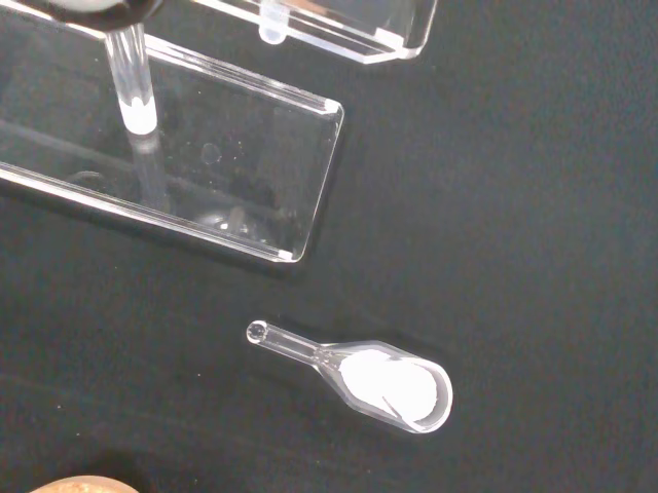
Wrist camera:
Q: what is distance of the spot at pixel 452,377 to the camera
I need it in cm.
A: Around 33.1 cm.
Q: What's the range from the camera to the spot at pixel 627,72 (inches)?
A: Around 15.9 in.
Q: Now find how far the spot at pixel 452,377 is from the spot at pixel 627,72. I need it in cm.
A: Around 23.2 cm.
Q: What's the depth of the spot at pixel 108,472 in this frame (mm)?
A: Around 286 mm.
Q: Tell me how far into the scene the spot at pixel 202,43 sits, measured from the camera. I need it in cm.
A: Around 34.9 cm.
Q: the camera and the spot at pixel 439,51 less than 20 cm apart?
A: No.
